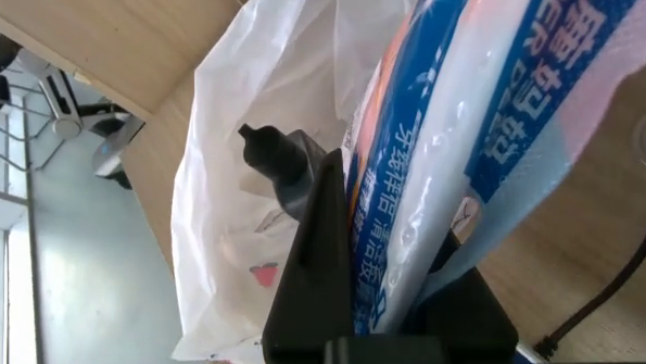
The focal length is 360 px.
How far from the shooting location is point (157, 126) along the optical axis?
56.6 cm

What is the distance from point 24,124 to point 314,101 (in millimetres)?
3491

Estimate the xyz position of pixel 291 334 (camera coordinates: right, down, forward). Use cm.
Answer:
(-0.6, 2.9, 6.7)

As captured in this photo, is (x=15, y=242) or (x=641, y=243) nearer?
(x=641, y=243)

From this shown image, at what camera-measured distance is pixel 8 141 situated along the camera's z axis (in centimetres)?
270.8

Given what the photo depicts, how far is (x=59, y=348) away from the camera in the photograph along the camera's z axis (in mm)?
1634

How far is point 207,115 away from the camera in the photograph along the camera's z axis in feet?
0.890

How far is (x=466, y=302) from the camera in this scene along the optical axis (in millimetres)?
76

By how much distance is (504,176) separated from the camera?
6.6 cm

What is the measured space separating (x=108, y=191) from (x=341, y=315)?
2.302 metres

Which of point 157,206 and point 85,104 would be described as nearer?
point 157,206

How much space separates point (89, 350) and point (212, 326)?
166.9 centimetres

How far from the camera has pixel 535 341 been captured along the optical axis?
0.228 metres

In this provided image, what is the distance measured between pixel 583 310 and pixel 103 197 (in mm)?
2275

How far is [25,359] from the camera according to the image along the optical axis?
1673 millimetres

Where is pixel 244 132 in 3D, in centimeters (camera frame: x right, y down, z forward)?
(-5.2, -3.4, 24.0)

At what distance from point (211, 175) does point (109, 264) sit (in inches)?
70.44

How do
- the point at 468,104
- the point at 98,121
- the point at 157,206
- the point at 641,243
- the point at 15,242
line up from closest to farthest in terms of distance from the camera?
1. the point at 468,104
2. the point at 641,243
3. the point at 157,206
4. the point at 98,121
5. the point at 15,242

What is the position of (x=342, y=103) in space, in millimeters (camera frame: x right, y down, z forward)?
(20, -77, 346)

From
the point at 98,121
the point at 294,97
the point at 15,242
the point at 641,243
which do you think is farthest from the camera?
the point at 15,242

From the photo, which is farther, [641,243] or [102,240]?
[102,240]

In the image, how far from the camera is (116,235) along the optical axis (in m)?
1.812

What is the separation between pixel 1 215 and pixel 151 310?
1.571m
